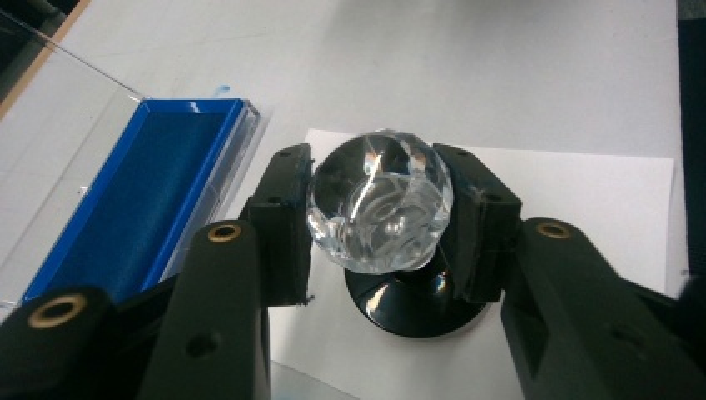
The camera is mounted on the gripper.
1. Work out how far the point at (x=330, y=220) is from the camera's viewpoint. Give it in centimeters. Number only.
7.3
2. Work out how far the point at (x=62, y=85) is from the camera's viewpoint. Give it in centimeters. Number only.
32.4
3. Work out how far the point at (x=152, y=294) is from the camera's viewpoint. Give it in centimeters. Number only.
6.4
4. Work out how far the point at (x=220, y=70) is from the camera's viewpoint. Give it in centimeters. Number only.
24.1
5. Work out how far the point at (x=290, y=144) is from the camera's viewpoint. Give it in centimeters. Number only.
18.7
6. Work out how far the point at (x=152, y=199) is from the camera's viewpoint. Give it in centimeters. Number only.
18.7
